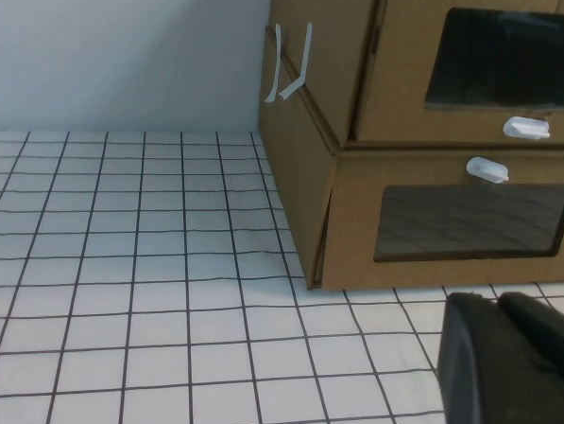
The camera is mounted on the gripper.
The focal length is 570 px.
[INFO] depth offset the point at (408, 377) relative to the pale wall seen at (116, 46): -26 cm
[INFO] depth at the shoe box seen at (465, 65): 43 cm
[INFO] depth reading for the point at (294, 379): 43 cm
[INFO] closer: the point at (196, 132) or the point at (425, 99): The point at (425, 99)
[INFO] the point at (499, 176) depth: 48 cm
